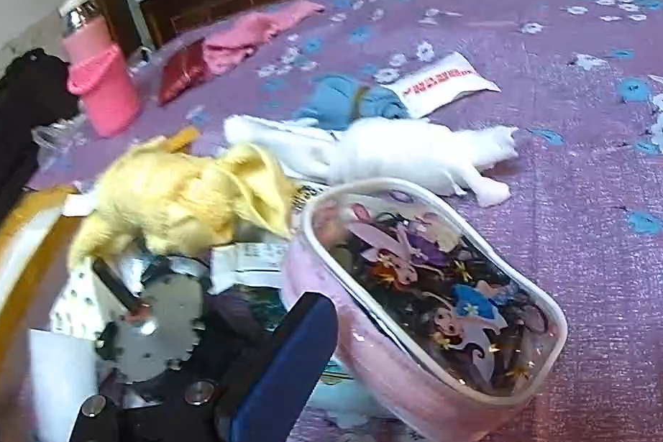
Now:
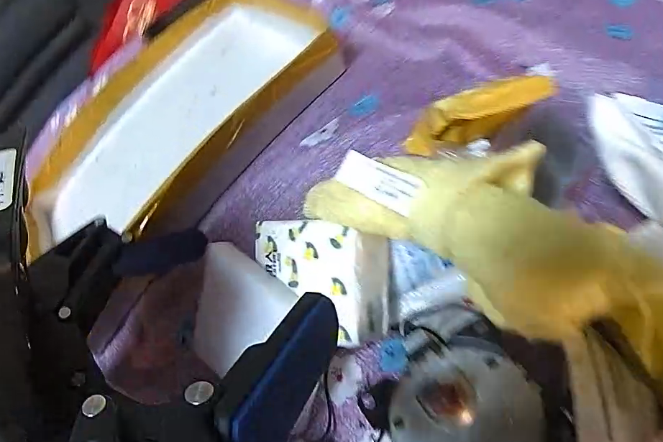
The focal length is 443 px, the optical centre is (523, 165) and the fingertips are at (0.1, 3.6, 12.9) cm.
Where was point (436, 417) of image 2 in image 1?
[137, 332]
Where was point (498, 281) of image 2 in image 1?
[151, 216]
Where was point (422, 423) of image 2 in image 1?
[132, 343]
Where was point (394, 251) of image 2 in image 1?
[121, 267]
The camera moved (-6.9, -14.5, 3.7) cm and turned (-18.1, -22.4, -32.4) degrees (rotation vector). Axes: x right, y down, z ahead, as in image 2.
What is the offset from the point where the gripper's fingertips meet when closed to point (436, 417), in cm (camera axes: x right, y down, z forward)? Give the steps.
In image 1: (137, 332)
Lens distortion: too large to triangulate
Estimated depth ≈ 13.5 cm
Right of the camera ≈ -3.0 cm
Down from the camera ≈ 8.8 cm
From the fingertips = (right, down, depth) - fingertips = (-3.0, 8.8, 13.5) - (0.1, 3.6, 12.9) = (-3.1, 5.2, 0.6) cm
Between the fingers? no
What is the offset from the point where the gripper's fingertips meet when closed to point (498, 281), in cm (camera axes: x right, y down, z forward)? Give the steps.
In image 1: (151, 216)
Lens distortion: too large to triangulate
Estimated depth ≈ 13.5 cm
Right of the camera = (x - centre x) * depth / focal length = (498 - 523) * 13.5 / 443 = -0.8 cm
Down from the camera = (y - centre y) * depth / focal length = (281 - 165) * 13.5 / 443 = 3.5 cm
From the fingertips = (right, down, depth) - fingertips = (-0.8, 3.5, 13.5) - (0.1, 3.6, 12.9) = (-0.9, -0.1, 0.6) cm
Between the fingers? maybe
